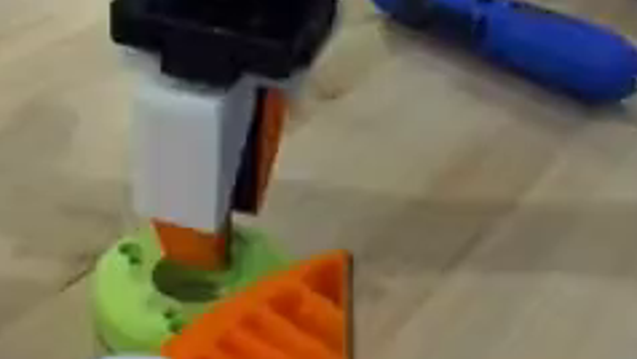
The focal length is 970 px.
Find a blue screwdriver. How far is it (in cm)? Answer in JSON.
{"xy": [563, 52], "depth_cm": 61.2}
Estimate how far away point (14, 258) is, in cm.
45.2
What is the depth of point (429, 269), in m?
0.473
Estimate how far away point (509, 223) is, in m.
0.512
